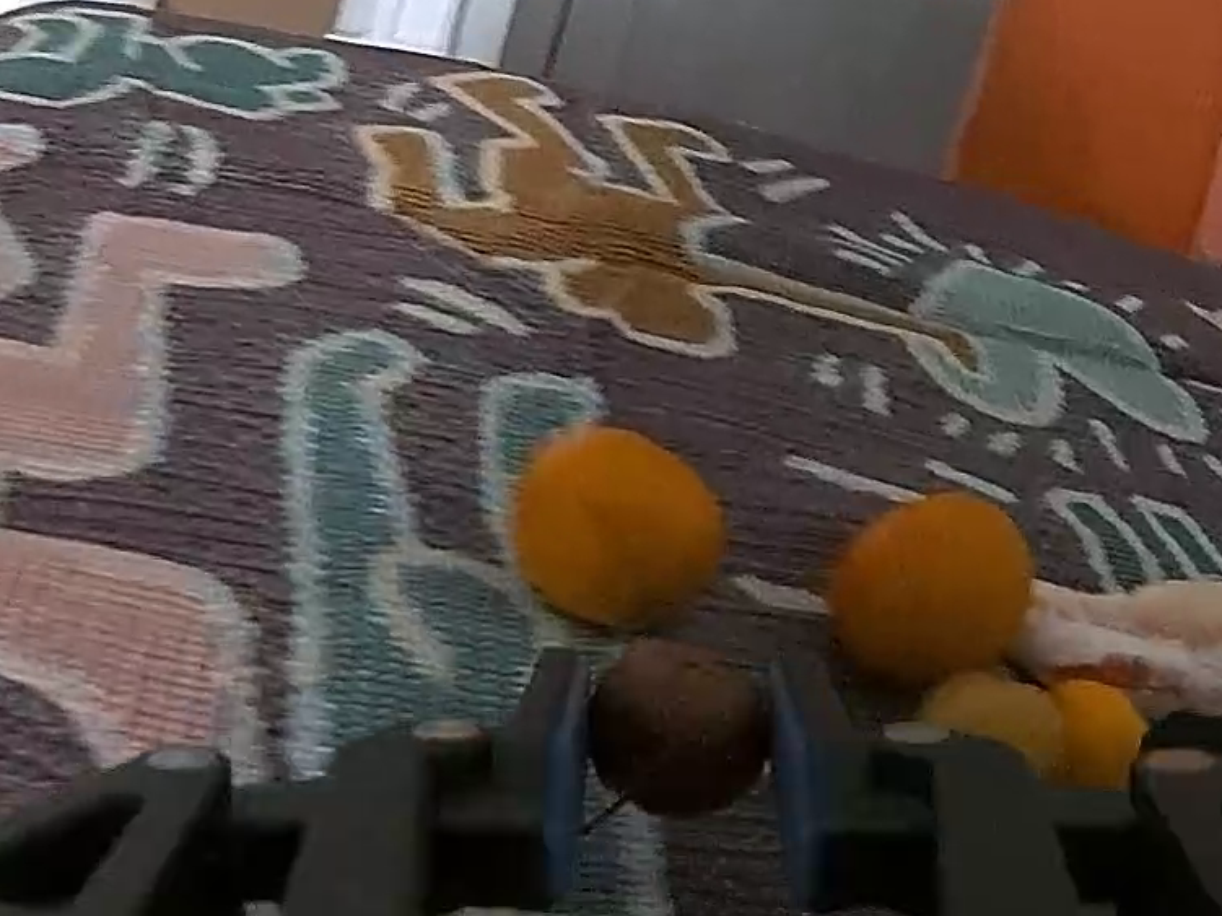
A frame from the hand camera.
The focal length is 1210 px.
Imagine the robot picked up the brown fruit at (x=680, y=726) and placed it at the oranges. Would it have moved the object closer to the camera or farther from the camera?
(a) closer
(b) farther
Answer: (b) farther
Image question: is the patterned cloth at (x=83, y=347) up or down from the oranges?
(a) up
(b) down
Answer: (a) up
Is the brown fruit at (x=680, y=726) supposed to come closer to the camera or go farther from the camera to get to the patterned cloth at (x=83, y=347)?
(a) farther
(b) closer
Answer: (a) farther
